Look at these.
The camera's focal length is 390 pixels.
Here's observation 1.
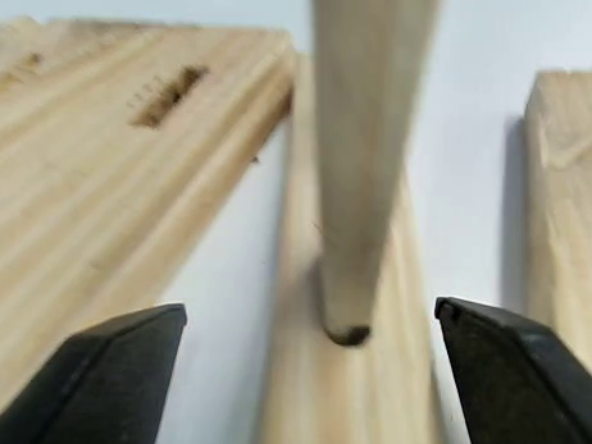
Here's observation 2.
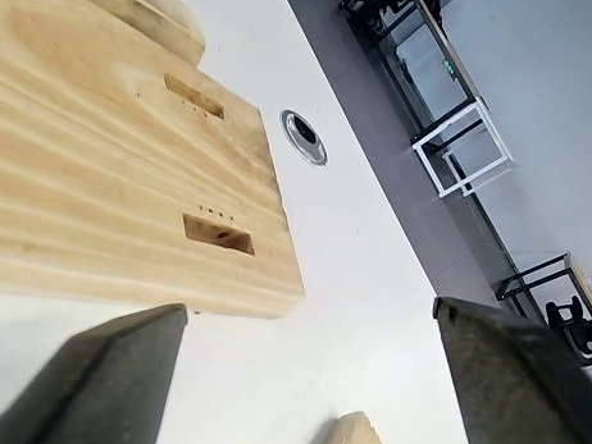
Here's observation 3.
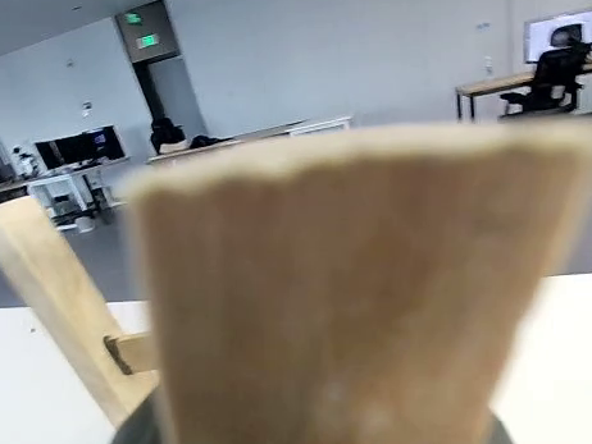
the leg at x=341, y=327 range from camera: 5.0cm.
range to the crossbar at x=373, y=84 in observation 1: 4.7cm.
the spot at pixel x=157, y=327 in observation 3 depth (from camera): 5.0cm.
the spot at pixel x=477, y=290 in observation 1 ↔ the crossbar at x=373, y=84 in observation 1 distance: 9.6cm.
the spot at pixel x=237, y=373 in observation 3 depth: 5.0cm.
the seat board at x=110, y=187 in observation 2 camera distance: 14.9cm.
